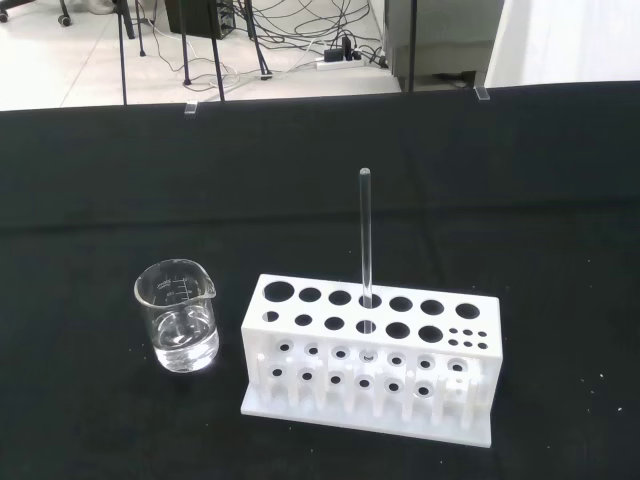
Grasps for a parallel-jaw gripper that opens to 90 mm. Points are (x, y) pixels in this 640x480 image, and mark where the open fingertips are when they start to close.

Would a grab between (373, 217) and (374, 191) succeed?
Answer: Yes

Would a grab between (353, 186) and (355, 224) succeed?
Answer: Yes

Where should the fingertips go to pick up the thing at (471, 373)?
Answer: [[350, 205], [376, 200]]

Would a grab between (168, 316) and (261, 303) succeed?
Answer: No

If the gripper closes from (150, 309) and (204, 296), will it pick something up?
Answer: No

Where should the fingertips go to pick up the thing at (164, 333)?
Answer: [[130, 316], [223, 290]]

